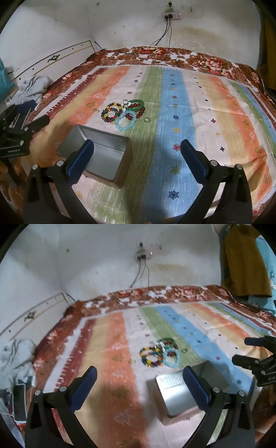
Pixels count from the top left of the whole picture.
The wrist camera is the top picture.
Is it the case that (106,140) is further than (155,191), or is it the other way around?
(106,140)

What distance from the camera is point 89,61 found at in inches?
36.31

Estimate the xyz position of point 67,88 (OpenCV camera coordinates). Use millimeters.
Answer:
(-442, -146, 544)

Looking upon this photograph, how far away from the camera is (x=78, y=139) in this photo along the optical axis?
0.228 meters

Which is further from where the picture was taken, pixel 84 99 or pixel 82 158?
pixel 84 99

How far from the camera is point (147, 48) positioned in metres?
0.959

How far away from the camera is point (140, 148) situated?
254 millimetres

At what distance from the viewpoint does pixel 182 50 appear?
838mm

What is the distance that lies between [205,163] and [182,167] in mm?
170

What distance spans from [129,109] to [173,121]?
5.66 inches

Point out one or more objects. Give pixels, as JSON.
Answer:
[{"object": "grey cloth", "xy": [33, 86]}, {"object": "green bangle", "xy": [137, 105]}]

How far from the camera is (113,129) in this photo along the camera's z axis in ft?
0.995

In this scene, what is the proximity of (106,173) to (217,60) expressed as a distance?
111.1 centimetres

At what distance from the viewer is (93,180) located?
0.184m

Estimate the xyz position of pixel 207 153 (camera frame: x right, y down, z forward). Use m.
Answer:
(0.181, 0.110, 0.216)

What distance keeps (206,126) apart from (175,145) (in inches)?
5.29

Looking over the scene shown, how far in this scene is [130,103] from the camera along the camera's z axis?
0.375 m
